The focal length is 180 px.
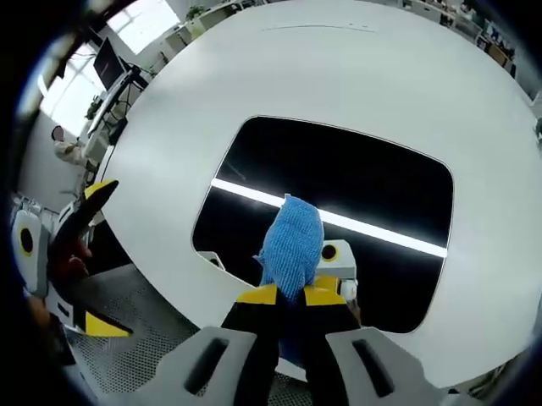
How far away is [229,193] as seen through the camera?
163 mm

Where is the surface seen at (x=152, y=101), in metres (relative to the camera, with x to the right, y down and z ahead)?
(-0.343, -0.279, 0.322)

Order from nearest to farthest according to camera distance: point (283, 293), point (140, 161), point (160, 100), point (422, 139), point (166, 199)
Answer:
1. point (283, 293)
2. point (422, 139)
3. point (166, 199)
4. point (140, 161)
5. point (160, 100)

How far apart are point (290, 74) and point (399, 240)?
243mm

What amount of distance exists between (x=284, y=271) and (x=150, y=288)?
7.62 inches

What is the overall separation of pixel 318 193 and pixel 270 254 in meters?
0.064

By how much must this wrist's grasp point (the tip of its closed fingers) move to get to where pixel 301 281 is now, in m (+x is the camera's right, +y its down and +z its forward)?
(0.001, -0.010, -0.028)

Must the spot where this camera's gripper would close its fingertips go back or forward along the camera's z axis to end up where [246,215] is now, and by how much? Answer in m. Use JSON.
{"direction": "forward", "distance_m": 0.025}

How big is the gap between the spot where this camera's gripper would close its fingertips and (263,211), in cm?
6.1

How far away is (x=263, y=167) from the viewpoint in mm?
161

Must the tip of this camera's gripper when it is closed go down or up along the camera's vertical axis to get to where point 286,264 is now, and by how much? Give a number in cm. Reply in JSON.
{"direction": "up", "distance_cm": 2.0}

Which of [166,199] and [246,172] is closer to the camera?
[246,172]

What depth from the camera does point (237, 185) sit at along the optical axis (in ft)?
0.535

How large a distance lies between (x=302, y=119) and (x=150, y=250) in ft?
0.795

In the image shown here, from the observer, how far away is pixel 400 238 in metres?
0.114

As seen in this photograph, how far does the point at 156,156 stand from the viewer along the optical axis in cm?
22.8

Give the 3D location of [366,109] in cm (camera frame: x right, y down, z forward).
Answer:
(9.2, -10.4, 15.7)

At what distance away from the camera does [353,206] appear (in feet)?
0.429

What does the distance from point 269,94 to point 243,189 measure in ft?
0.440

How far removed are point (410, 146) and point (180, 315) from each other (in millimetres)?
299

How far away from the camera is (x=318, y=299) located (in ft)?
0.278

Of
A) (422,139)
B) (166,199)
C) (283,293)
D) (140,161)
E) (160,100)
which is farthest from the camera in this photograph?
(160,100)

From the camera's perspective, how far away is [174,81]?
31.6 cm

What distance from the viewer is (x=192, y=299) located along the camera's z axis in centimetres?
14.9

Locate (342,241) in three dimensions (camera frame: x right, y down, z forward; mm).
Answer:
(46, 27, 126)

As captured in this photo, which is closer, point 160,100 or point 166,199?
point 166,199

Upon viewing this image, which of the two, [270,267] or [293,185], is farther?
[293,185]
